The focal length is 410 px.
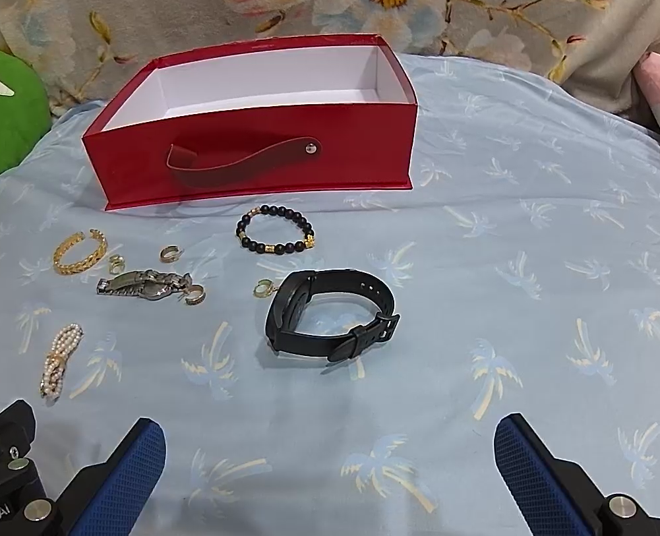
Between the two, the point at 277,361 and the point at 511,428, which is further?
the point at 277,361

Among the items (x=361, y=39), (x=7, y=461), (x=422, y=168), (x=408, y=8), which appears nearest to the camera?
(x=7, y=461)

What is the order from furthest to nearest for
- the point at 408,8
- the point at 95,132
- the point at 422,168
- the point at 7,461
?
the point at 408,8, the point at 422,168, the point at 95,132, the point at 7,461

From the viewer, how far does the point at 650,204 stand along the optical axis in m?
0.414

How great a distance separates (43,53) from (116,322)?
627 mm

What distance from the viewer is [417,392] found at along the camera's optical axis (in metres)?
0.234

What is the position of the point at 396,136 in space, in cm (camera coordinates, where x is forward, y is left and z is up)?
(36.1, -6.1, 12.2)

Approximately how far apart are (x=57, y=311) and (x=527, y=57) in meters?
0.792

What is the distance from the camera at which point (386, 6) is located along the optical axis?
560mm

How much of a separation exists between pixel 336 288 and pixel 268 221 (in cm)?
11.6

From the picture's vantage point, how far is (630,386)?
0.227m

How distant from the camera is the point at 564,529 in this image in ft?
0.200

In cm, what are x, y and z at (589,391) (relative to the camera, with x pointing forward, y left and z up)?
(22.8, -17.6, -7.9)

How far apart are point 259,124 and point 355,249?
0.464 feet

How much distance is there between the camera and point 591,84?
59.1cm

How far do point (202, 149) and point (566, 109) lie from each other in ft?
1.844

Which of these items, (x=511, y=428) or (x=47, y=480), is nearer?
(x=511, y=428)

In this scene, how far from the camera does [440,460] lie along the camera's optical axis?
0.201 meters

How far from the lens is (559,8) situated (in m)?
0.517

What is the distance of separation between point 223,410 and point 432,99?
51.5 centimetres

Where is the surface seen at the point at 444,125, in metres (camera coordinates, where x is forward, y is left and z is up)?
(0.522, -0.154, 0.197)

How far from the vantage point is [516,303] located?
0.287 metres

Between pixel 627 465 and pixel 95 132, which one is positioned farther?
pixel 95 132
